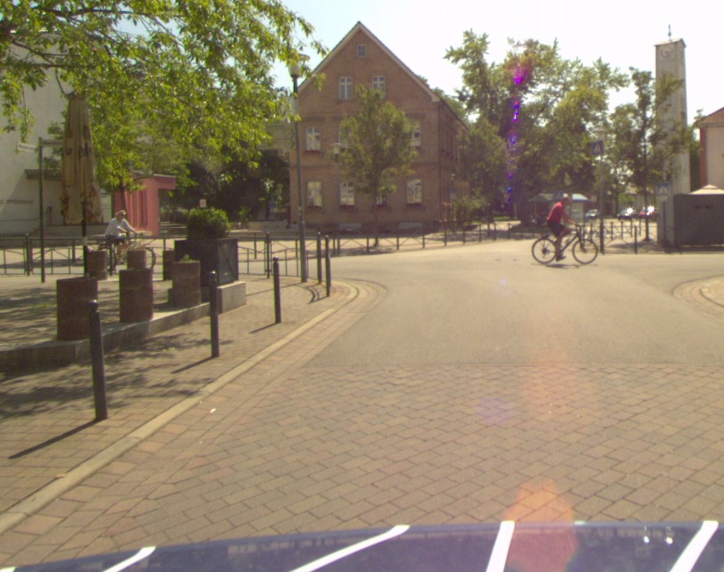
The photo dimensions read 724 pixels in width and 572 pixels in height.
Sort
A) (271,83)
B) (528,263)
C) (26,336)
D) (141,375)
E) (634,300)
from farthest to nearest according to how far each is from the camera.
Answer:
(528,263) > (634,300) > (271,83) > (26,336) > (141,375)

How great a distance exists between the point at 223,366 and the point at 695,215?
1936cm

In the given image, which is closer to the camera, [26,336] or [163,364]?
[163,364]

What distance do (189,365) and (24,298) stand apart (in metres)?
6.56

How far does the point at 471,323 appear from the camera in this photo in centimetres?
860

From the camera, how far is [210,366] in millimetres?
6837

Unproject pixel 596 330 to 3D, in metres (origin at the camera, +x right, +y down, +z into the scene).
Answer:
(3.20, 0.63, 7.74)

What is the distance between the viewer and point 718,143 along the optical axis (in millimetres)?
34941

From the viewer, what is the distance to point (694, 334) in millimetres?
7299

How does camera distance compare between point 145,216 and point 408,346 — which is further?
point 145,216

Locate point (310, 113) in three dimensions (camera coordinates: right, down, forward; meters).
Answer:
(-3.36, -12.78, 45.71)

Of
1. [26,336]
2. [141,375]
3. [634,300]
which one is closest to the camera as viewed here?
[141,375]

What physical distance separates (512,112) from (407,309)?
35.5 metres

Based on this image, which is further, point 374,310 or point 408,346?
point 374,310

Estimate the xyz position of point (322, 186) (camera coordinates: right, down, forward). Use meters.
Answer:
(-2.69, -8.14, 50.67)

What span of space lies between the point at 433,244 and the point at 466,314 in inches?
852

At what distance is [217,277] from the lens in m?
9.76

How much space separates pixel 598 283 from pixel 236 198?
2092 inches

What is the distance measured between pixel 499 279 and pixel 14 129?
9732mm

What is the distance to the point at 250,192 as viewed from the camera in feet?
206

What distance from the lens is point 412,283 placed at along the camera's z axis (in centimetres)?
1323

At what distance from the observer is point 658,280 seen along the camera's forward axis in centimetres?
1279

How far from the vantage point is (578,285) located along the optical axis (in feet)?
39.2
